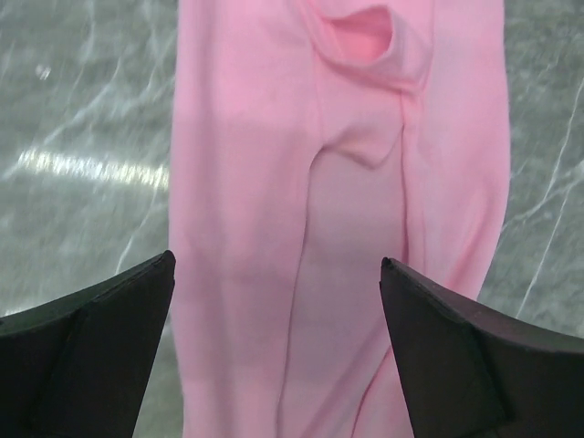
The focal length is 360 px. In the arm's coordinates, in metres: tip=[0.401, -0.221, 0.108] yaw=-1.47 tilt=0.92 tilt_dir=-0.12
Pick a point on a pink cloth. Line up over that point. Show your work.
Pink cloth: at (341, 125)
Spot straight below the gripper: (245, 248)
Error right in the image: about 0.066 m
Error up in the image: about 0.086 m
Image right, in the arm's axes = (cos(yaw), sin(yaw)) = (cos(-1.47), sin(-1.47)) = (0.101, -0.995)
Image up, in the arm's axes = (-sin(yaw), cos(yaw)) = (0.995, 0.101)
Move = error right * image right + error up * image up = 0.066 * (0.101, -0.995) + 0.086 * (0.995, 0.101) = (0.092, -0.057) m
New position = tip + move = (0.401, -0.221) + (0.092, -0.057) = (0.493, -0.278) m
Length of the move = sqrt(0.092^2 + (-0.057)^2) = 0.108 m
Lined up before the move (within 0.02 m)? 0.108 >= 0.02, so no
